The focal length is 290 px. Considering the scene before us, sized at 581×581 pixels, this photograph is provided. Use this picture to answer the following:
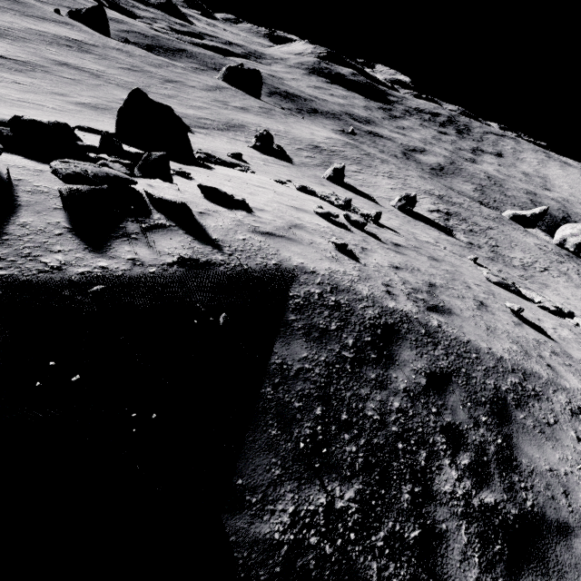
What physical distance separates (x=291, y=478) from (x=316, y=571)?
70 centimetres

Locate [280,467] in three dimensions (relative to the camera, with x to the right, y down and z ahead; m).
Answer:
(-0.10, 1.79, 2.93)

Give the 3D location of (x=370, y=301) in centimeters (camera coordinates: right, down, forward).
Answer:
(149, 21, 538)

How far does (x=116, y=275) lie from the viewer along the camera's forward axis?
3.38m

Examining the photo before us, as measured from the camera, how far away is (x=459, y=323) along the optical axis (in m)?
6.36

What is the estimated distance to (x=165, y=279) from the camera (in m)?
3.69

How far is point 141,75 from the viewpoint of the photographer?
5578cm

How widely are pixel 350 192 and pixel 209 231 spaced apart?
30216mm

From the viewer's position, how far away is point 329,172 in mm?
34031

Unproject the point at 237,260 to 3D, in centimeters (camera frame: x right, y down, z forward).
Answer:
(-84, -47, 460)

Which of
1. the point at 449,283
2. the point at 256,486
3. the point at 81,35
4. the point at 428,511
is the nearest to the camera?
the point at 256,486

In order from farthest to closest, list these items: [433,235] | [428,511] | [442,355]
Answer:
[433,235], [442,355], [428,511]

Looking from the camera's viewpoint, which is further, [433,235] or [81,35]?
[81,35]

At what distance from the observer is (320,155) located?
45406mm

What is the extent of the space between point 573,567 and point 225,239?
19.8 feet

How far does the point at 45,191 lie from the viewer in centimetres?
426

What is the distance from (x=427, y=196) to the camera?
4422 centimetres

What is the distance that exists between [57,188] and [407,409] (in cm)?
610

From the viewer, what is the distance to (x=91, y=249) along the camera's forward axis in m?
3.56

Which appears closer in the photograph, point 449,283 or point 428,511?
point 428,511

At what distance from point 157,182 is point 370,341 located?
5766mm

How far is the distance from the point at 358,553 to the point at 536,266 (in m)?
41.2

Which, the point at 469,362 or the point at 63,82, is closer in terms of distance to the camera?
the point at 469,362
